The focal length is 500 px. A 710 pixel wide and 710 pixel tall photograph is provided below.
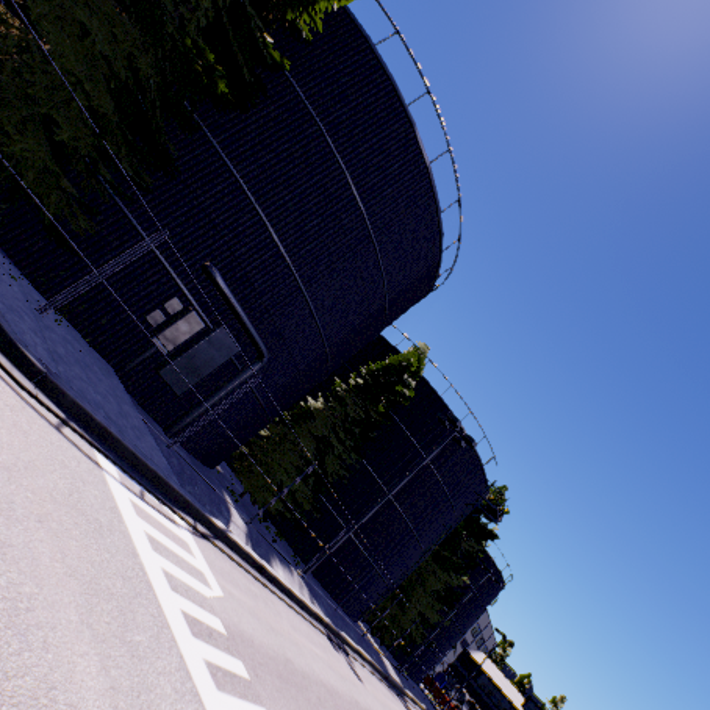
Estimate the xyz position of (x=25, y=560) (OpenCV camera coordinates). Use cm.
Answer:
(-265, 164, 411)

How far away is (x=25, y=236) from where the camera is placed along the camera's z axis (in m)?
12.3

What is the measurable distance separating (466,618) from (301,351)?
41.0 meters

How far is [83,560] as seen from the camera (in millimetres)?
5026

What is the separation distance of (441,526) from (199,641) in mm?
29141

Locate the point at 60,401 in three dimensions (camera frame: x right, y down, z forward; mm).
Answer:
(-4512, 674, 7663)

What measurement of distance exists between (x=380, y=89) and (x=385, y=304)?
25.4 ft

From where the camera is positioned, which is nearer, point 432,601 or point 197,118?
point 197,118

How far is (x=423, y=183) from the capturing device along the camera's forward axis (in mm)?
17335

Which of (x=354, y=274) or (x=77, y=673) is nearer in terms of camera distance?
(x=77, y=673)

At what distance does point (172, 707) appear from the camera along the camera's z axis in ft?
15.3

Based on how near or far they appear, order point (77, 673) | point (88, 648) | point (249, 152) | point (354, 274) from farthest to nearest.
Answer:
point (354, 274)
point (249, 152)
point (88, 648)
point (77, 673)

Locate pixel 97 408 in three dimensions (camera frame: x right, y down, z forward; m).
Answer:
(-4.48, 0.90, 8.73)

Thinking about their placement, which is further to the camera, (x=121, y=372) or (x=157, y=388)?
(x=157, y=388)

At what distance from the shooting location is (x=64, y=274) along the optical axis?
41.6 ft

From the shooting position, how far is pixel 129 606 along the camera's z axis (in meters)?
5.25

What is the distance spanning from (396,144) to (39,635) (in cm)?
1588

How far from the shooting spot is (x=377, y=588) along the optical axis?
3182cm

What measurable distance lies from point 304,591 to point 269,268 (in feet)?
43.3

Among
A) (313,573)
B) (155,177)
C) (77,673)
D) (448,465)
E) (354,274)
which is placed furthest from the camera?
(448,465)

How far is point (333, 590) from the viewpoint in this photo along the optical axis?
96.2ft

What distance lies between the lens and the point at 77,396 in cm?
794

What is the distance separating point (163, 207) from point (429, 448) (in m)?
22.1
